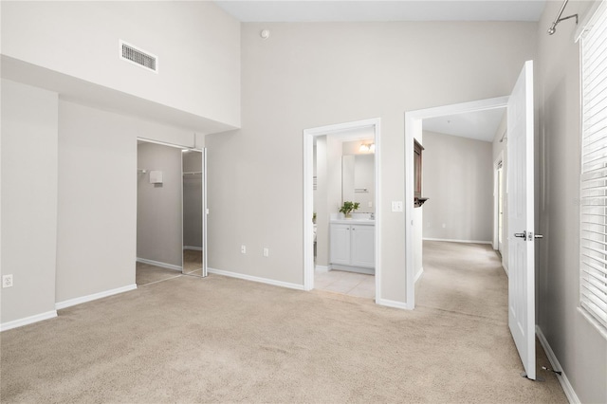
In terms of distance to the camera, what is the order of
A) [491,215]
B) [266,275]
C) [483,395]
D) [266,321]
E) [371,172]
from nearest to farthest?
[483,395], [266,321], [266,275], [371,172], [491,215]

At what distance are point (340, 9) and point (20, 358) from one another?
427 centimetres

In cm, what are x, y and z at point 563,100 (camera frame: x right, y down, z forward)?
(167, -65, 198)

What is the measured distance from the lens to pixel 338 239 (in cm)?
511

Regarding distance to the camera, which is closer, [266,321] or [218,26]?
[266,321]

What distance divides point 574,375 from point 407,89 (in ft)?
8.93

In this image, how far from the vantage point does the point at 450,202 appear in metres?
9.20

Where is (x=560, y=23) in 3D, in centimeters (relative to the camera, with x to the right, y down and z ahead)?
(170, -119, 205)

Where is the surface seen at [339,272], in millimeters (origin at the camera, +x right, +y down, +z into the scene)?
(580, 1151, 5043)

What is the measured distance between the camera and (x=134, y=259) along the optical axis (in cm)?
408

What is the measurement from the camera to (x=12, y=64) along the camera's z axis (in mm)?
2439

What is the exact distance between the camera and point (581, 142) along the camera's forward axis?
167 centimetres

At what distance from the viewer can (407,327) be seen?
2824mm

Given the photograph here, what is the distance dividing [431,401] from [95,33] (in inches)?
153

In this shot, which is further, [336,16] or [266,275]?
[266,275]

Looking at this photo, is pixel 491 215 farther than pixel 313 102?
Yes

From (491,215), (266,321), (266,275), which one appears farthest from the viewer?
(491,215)

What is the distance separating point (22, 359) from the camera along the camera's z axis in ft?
7.45

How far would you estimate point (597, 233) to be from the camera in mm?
1549

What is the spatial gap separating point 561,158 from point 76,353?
3750 millimetres

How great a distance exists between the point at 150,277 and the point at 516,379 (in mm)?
4543

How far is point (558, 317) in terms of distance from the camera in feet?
7.00

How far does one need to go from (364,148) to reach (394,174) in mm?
2508
